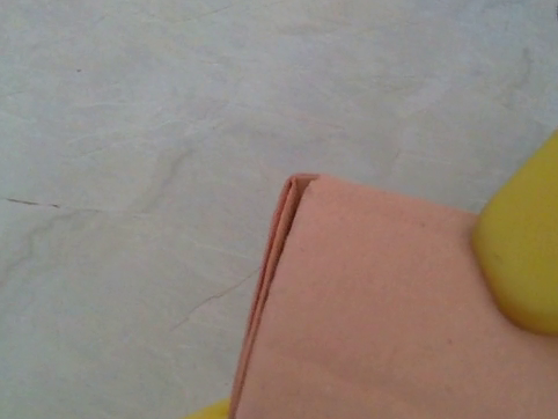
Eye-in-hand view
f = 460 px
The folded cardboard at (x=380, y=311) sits 4.6 centimeters from the gripper's fingertips.
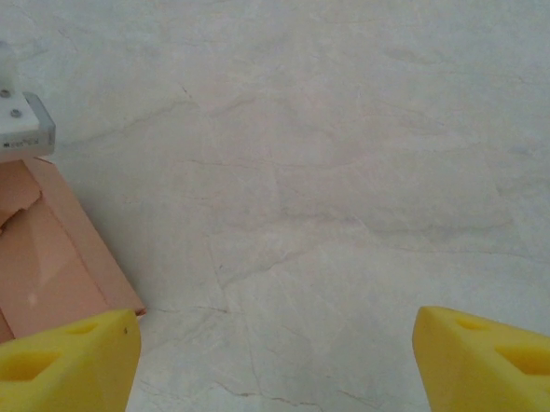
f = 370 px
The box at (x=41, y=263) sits 26.8 centimeters from the gripper's fingertips.
